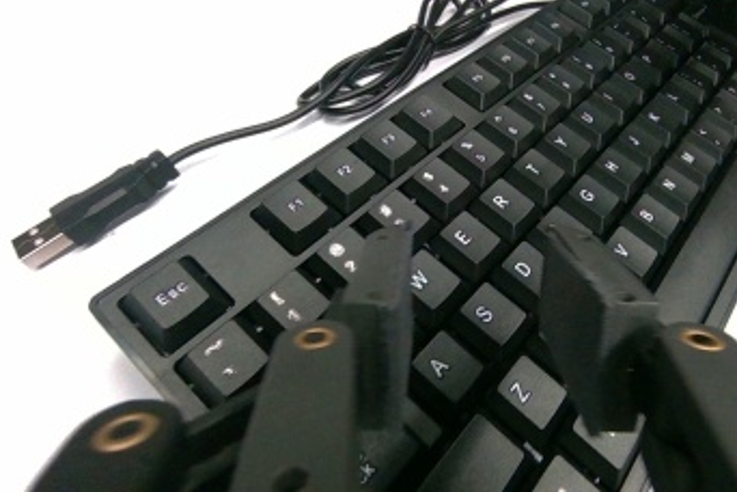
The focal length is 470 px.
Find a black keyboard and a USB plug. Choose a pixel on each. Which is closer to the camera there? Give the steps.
Black keyboard: at (619, 124), depth ~ 17.9 cm
USB plug: at (93, 210), depth ~ 13.3 cm
Depths: 13.3 < 17.9
Closer to the camera: USB plug
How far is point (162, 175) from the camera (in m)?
0.14
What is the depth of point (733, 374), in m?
0.06
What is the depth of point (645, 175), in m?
0.17
